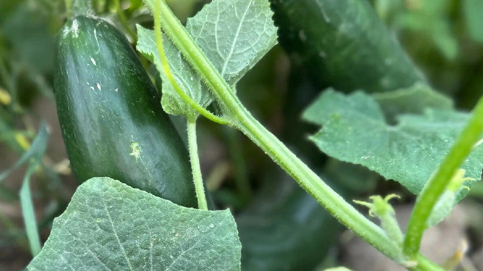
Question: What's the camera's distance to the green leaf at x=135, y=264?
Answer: Depth: 0.322 metres.

